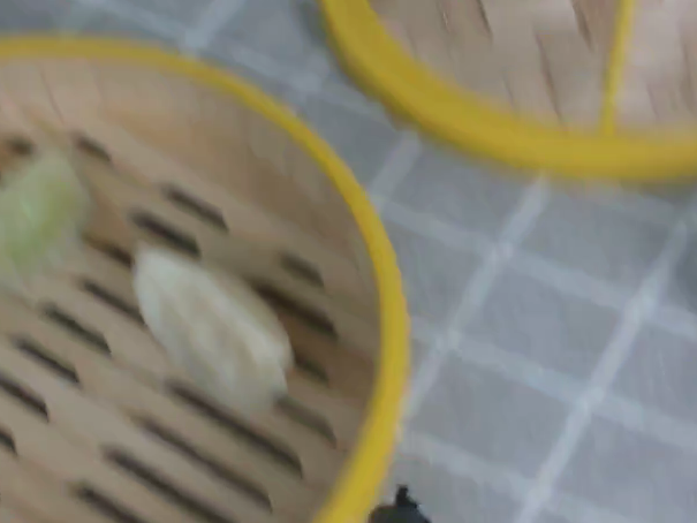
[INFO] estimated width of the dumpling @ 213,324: 3.2cm
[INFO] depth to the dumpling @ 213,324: 29.2cm
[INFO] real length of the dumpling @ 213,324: 6.0cm
